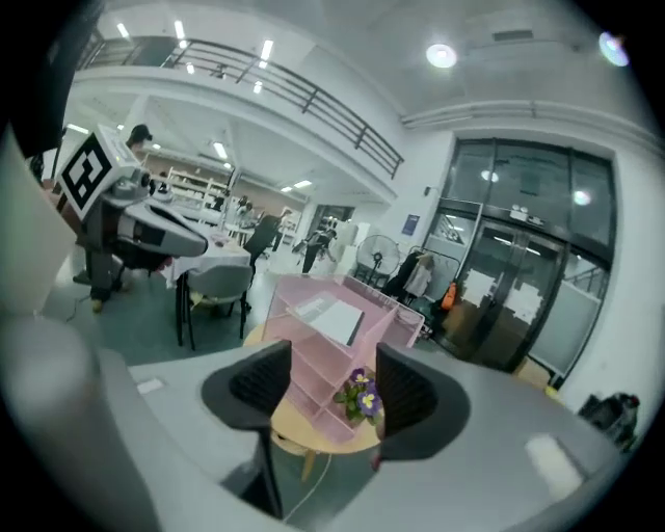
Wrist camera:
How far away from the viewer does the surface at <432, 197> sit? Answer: around 2.81 meters
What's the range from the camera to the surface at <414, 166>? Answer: around 3.23 meters
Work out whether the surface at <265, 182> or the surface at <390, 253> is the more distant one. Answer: the surface at <265, 182>
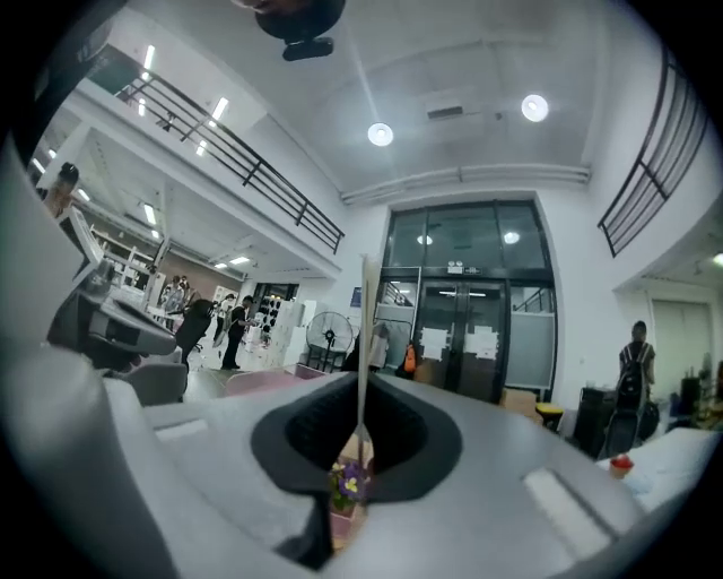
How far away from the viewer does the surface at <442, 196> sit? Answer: around 3.54 meters
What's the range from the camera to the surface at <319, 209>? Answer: around 3.82 meters
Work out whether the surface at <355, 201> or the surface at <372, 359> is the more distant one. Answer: the surface at <355, 201>
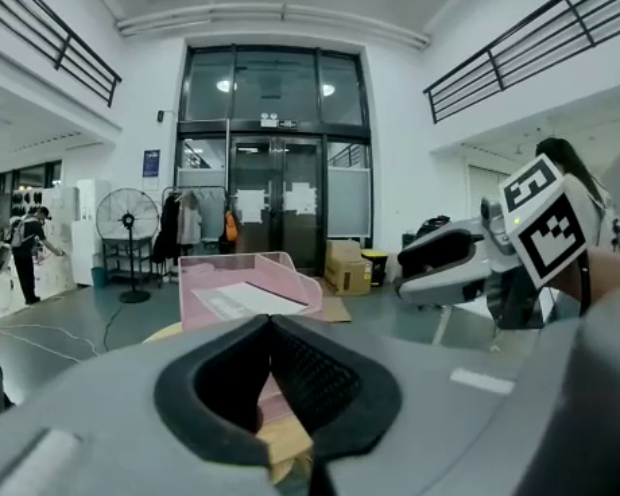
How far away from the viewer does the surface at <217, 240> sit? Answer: around 3.08 meters
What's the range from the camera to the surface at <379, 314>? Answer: around 2.42 meters
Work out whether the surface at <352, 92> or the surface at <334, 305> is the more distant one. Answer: the surface at <352, 92>
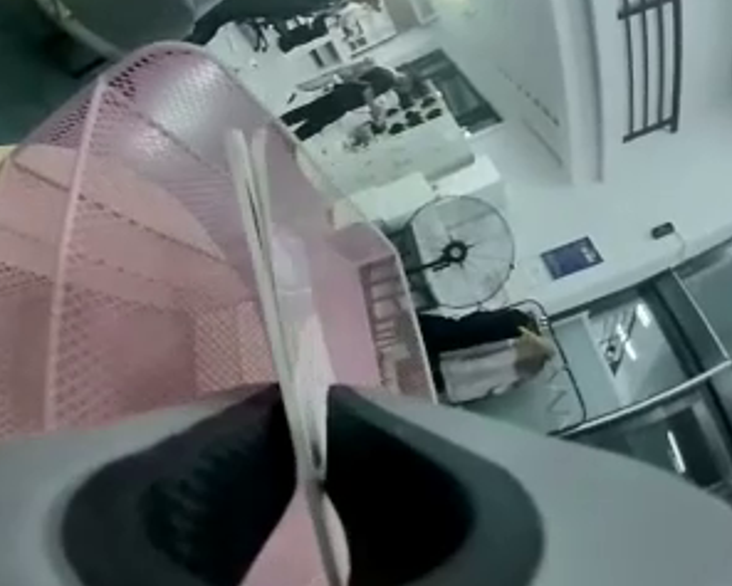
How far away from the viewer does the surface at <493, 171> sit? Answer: around 3.47 meters
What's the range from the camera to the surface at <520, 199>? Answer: around 3.53 meters
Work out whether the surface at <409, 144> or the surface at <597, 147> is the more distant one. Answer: the surface at <409, 144>
